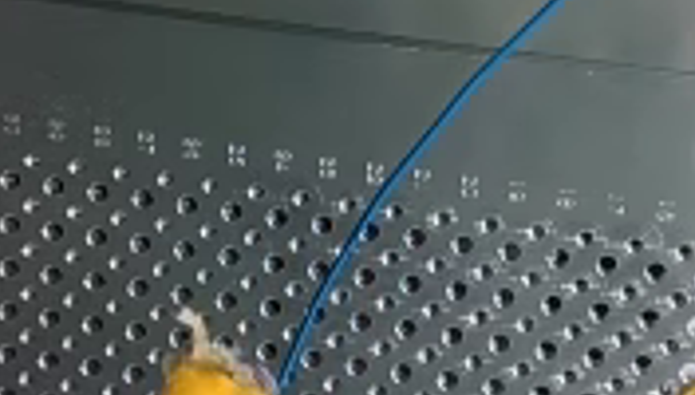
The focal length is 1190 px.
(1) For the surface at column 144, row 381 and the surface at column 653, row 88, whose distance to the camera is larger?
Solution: the surface at column 144, row 381
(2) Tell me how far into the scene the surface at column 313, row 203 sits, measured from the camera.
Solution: 501 mm
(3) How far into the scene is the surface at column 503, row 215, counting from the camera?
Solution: 481 mm
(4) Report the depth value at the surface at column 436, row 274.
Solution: 493 mm
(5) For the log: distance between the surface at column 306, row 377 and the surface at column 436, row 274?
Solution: 76 mm
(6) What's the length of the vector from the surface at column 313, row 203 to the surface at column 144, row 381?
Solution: 115 mm
